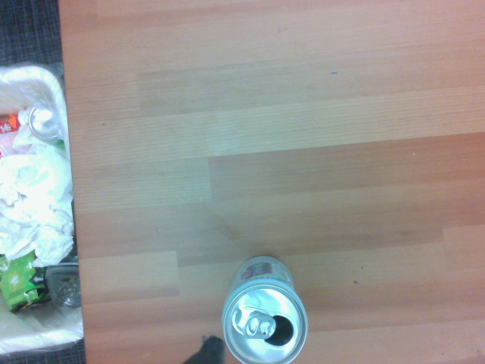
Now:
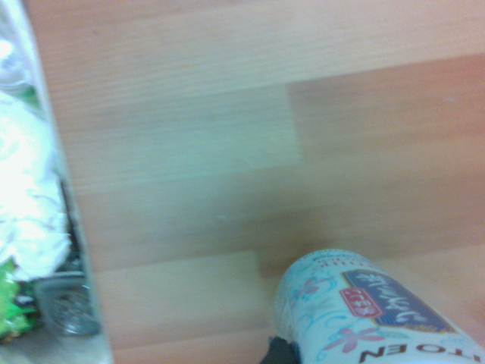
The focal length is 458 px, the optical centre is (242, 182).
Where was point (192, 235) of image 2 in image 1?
[141, 240]
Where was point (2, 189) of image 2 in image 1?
[33, 203]
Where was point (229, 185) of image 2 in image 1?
[165, 213]
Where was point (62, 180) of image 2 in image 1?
[73, 201]
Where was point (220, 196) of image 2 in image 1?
[159, 219]
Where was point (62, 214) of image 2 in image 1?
[71, 223]
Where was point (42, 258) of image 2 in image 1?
[54, 252]
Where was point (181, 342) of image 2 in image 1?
[128, 301]
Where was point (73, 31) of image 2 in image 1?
[87, 121]
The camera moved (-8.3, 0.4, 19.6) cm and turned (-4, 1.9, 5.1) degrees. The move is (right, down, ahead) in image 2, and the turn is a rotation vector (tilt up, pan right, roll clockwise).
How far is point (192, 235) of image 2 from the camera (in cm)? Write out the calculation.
Match in image 1: (141, 240)
Lens distortion: small
Corrected for the turn = (141, 240) rotated by (4, -1.9, -5.1) degrees = (130, 218)
Parallax in x = 130 − 192 = -62 px
Pixels from centre = 130 − 242 = -112 px
Depth = (focal length × move right − pixels from centre × move ahead) ÷ parallax = (458 × (-8.3) − (-112) × 19.6) ÷ (-62) = (-3801.4 − (-2195.2)) ÷ (-62) = -1606.2 ÷ (-62) = 25.9 cm
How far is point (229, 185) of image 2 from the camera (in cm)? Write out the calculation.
Match in image 1: (165, 213)
Lens distortion: small
Corrected for the turn = (165, 213) rotated by (4, -1.9, -5.1) degrees = (151, 189)
Parallax in x = 151 − 229 = -78 px
Pixels from centre = 151 − 242 = -91 px
Depth = (focal length × move right − pixels from centre × move ahead) ÷ parallax = (458 × (-8.3) − (-91) × 19.6) ÷ (-78) = (-3801.4 − (-1783.6)) ÷ (-78) = -2017.8 ÷ (-78) = 25.9 cm
